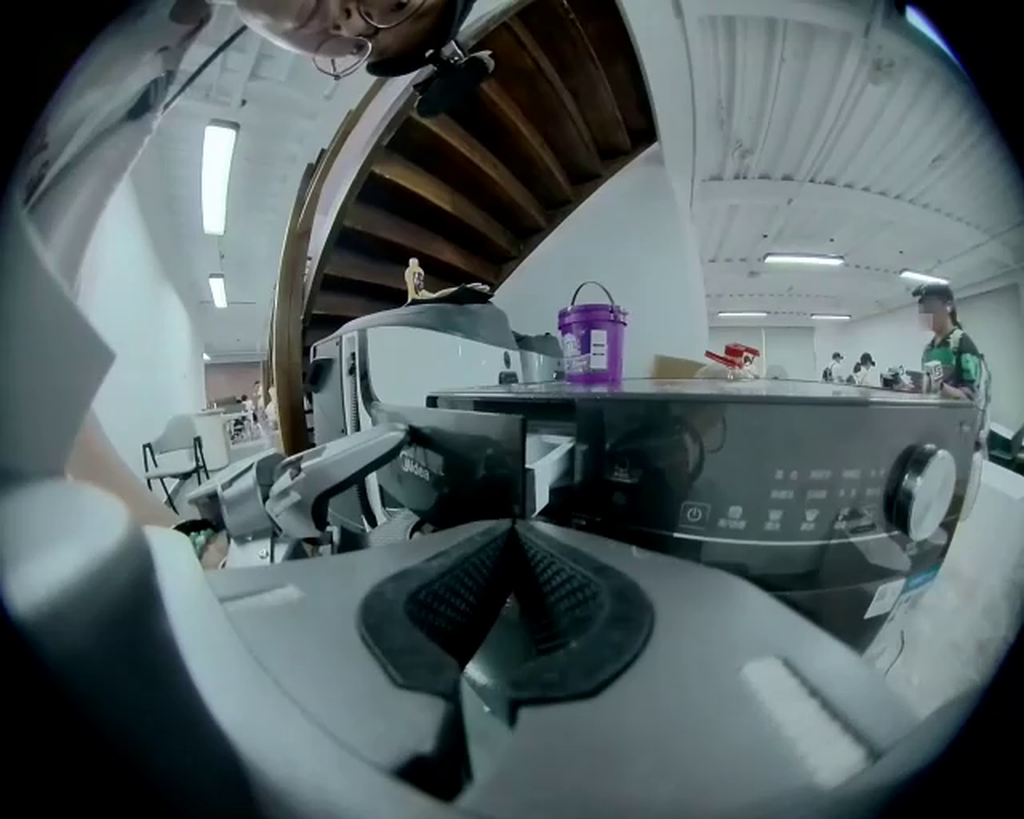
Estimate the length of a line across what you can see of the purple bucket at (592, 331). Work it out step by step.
Actual size ≈ 14.7 cm
Opposite edges: (560, 332), (624, 332)
Size in the image = 624 - 560 = 64 px
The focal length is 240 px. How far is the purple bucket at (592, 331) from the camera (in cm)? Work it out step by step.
Distance = focal length * actual size / size in the image = 240 * 14.7 / 64 = 55.1 cm
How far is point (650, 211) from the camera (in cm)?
121.9
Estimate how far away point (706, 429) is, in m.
0.128
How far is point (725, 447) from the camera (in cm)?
12.1
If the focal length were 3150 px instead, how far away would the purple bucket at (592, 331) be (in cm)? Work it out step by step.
Distance = focal length * actual size / size in the image = 3150 * 14.7 / 64 = 723.5 cm
